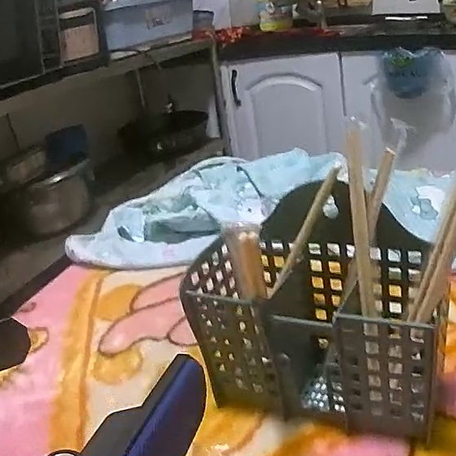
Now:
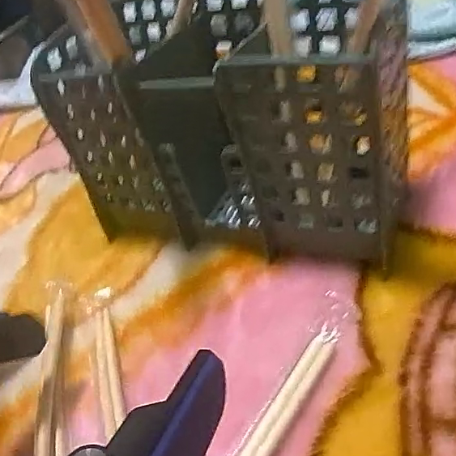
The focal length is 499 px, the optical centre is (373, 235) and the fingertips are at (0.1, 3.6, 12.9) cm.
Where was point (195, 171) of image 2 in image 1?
[297, 368]
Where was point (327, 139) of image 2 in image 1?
[397, 365]
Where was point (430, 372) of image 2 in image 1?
out of view
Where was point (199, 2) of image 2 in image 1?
[305, 249]
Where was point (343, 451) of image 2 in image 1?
out of view
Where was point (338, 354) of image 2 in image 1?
out of view
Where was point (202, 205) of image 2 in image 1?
[298, 391]
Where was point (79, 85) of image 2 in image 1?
[225, 306]
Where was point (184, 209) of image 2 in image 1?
[288, 395]
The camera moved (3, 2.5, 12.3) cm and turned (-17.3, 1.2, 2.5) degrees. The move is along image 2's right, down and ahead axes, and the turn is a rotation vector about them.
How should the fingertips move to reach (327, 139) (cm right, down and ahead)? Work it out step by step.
Match in image 1: (397, 365)
Lens distortion: too large to triangulate
Depth ≈ 19.2 cm
Right of the camera = (x − centre x) × depth ÷ focal length = (327 − 373) × 19.2 ÷ 499 = -1.8 cm
Down from the camera = (y − centre y) × depth ÷ focal length = (139 − 235) × 19.2 ÷ 499 = -3.7 cm
Offset = (right, down, depth) − fingertips = (-1.8, -3.7, 19.2) − (0.1, 3.6, 12.9) = (-1.9, -7.3, 6.3) cm
Would closing now pinch that exact spot? no
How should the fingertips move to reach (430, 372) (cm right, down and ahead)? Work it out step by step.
Match in image 1: out of view, so can't triangulate
Depth ≈ 19.5 cm
Right of the camera ≈ 2.3 cm
Down from the camera ≈ 5.5 cm
Offset = (right, down, depth) − fingertips = (2.3, 5.5, 19.5) − (0.1, 3.6, 12.9) = (2.2, 1.9, 6.6) cm
Would closing now pinch that exact spot? no
